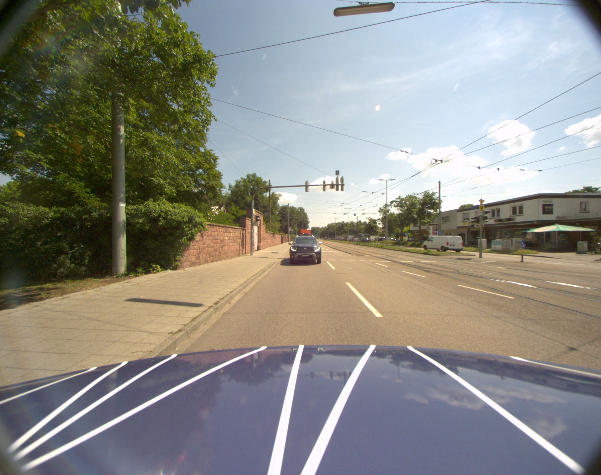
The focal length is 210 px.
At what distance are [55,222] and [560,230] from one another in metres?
38.6

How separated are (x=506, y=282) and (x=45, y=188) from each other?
94.3 feet

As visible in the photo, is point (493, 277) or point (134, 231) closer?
point (134, 231)

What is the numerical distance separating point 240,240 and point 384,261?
10449 mm

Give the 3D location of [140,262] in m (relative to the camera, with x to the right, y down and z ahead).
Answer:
(-5.95, 0.85, 7.79)

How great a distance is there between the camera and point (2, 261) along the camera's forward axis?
635 centimetres

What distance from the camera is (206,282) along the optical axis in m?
7.00

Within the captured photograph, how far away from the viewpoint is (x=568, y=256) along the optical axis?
19.2m

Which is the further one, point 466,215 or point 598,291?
point 466,215

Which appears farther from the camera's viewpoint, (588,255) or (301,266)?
(588,255)

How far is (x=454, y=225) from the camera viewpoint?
40.5 m

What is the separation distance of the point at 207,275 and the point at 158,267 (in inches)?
69.3

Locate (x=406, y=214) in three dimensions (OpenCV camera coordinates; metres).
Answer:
(21.59, -5.28, 43.59)

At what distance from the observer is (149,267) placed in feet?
24.7

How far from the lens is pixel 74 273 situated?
21.8ft

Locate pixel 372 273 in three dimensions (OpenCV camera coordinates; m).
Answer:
(3.21, 1.52, 9.59)

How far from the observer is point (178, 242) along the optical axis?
25.8 feet

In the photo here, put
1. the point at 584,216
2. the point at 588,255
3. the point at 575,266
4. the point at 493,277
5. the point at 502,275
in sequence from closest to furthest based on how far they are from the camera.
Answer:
the point at 493,277, the point at 502,275, the point at 575,266, the point at 588,255, the point at 584,216

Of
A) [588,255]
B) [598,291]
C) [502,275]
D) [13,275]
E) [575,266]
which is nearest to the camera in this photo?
[13,275]

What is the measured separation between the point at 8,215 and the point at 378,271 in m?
14.9

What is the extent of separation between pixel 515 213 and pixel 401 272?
122ft

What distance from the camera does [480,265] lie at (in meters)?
13.1

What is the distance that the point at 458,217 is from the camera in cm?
3969
